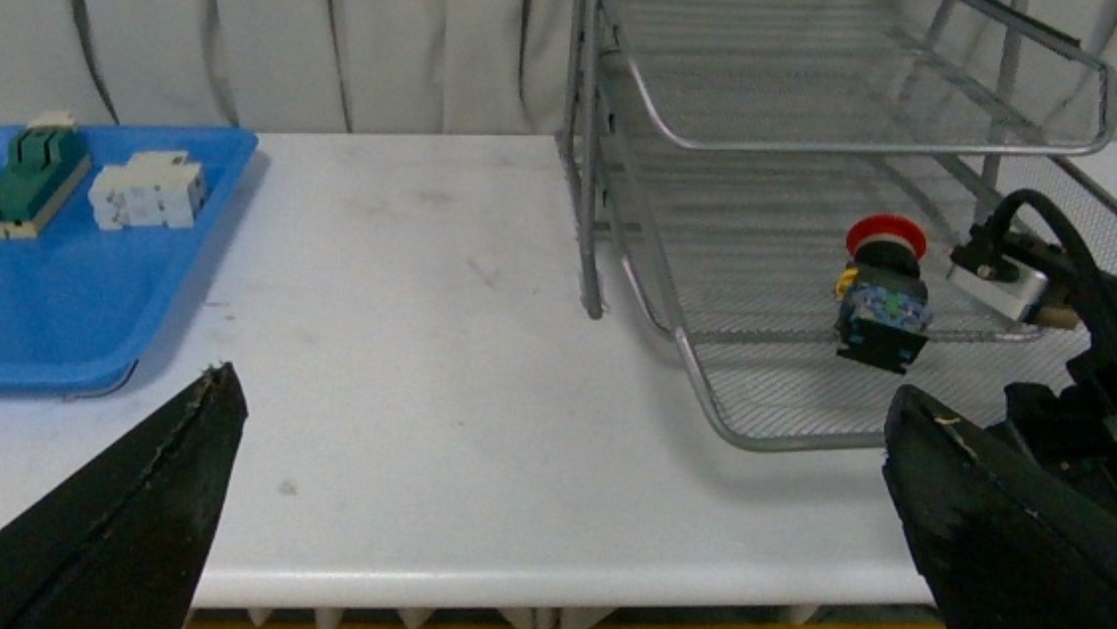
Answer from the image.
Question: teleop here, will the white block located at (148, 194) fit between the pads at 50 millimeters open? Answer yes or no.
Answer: No

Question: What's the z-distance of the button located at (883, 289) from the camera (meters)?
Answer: Close to 0.379 meters.

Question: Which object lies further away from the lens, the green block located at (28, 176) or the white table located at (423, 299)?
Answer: It's the green block.

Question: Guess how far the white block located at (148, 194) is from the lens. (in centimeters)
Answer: 59.5 centimeters from the camera.

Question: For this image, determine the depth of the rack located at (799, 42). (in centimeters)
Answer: 65.6 centimeters, roughly.

